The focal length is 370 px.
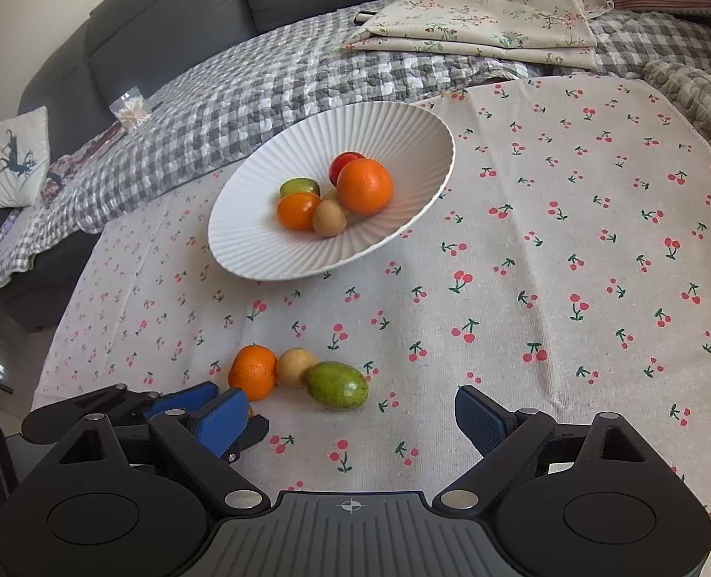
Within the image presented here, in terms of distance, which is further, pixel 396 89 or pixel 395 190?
pixel 396 89

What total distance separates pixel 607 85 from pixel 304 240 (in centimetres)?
33.2

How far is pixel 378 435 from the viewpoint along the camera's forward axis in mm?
191

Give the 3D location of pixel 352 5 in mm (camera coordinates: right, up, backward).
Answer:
(-5, 628, -640)

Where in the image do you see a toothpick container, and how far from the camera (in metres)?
[129, 108], 0.568 metres

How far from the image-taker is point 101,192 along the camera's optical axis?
50.8cm

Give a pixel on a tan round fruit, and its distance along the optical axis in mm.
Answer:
(295,366), 213 mm

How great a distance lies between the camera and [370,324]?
23.6 centimetres

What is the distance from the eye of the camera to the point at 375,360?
0.219 metres

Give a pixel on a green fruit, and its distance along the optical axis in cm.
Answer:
(338, 385), 19.7 cm

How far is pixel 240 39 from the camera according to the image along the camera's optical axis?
2.456ft

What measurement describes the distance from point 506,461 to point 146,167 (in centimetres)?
57.5

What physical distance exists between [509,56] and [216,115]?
370 millimetres

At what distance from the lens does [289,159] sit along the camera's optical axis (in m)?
0.342

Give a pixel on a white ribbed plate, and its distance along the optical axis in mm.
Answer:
(401, 125), 301 mm

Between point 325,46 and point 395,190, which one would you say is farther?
point 325,46

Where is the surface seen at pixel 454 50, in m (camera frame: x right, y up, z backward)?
(0.110, 0.267, -0.339)

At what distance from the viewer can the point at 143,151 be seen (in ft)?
1.556

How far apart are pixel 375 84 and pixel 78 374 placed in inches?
18.63

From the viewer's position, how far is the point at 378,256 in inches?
10.47

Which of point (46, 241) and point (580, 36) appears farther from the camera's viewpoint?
point (46, 241)
